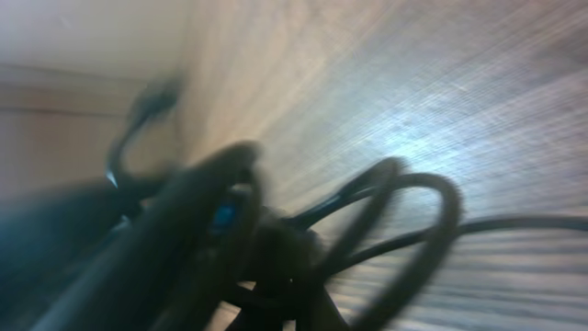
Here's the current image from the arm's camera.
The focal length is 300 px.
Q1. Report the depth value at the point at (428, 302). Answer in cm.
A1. around 16.0 cm

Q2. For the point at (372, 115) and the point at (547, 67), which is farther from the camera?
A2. the point at (372, 115)

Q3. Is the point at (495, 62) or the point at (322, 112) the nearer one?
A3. the point at (495, 62)

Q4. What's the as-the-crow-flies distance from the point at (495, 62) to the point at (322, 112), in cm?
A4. around 12.8 cm

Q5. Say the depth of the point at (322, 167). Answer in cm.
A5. around 24.2 cm

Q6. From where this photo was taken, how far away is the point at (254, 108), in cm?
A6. around 35.6 cm

